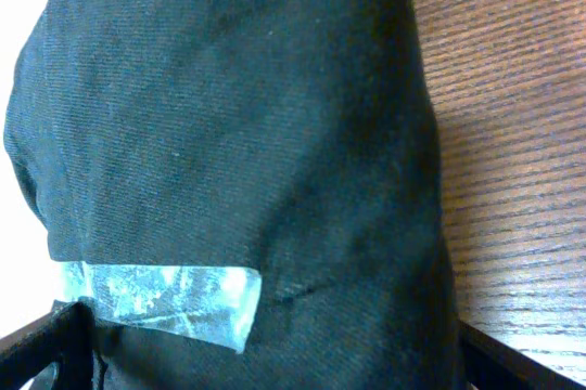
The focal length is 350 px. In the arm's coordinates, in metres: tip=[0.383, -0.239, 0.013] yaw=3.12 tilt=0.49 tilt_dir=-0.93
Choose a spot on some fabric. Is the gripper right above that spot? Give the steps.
Fabric: at (220, 129)
Going straight down, the gripper lands at: (256, 322)
Gap right in the picture ≈ -0.001 m
Gap up in the picture ≈ 0.049 m
Picture right, in the arm's axes = (cos(yaw), sin(yaw)) = (cos(3.12), sin(3.12)) = (-1.000, 0.022)
Picture up, in the arm's axes = (-sin(yaw), cos(yaw)) = (-0.022, -1.000)
Move = gap right * picture right + gap up * picture up = -0.001 * (-1.000, 0.022) + 0.049 * (-0.022, -1.000) = (0.000, -0.049) m
Target = tip + move = (0.383, -0.239) + (0.000, -0.049) = (0.383, -0.288) m
Distance to move = sqrt(0.000^2 + (-0.049)^2) = 0.049 m
Lined up (within 0.02 m)? 0.049 >= 0.02, so no
